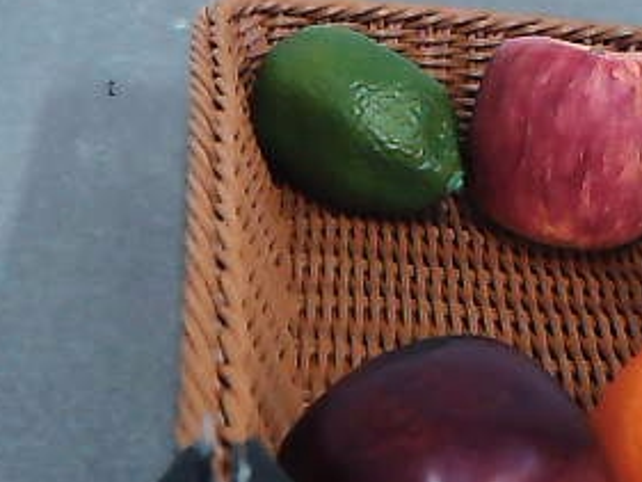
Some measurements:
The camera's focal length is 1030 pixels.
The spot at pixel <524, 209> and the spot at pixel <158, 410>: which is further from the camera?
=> The spot at pixel <524, 209>
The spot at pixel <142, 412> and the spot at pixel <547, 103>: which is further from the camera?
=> The spot at pixel <547, 103>
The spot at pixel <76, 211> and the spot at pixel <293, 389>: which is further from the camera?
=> The spot at pixel <76, 211>
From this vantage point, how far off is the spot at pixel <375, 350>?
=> 316 mm
